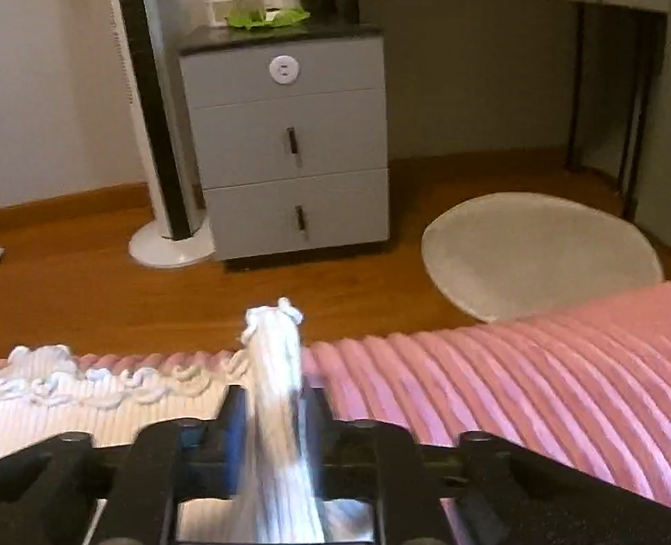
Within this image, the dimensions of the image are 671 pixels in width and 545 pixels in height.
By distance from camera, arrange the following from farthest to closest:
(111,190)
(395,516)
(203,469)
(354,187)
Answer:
(111,190), (354,187), (203,469), (395,516)

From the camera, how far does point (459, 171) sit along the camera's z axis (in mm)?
1529

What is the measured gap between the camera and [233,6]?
109.9cm

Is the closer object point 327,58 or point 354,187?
point 327,58

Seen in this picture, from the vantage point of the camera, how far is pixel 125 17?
38.37 inches

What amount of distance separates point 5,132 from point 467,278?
1379 millimetres

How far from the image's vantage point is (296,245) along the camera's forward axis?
116.5 cm

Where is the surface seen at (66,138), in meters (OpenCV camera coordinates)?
(-0.795, -0.412, 1.370)

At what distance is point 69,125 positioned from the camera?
135.0 centimetres

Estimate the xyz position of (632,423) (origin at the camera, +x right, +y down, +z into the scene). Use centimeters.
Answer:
(12.2, 5.9, 17.9)

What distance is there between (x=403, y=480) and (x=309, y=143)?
1003 mm

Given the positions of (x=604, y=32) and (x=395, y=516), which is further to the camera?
(x=604, y=32)

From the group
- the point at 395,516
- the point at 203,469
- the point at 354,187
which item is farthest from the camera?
the point at 354,187

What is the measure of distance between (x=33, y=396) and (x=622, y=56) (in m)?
1.517

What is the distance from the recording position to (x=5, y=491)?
64 millimetres

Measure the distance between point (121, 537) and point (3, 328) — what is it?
4.112 ft

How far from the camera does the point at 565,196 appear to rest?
1.416 m

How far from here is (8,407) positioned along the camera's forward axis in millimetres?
173

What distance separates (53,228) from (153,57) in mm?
718

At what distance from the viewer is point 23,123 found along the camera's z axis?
4.303 ft

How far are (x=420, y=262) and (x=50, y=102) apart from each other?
113.8 cm

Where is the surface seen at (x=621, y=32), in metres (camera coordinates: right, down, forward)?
(0.801, -0.651, 1.158)

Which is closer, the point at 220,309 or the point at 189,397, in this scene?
the point at 189,397
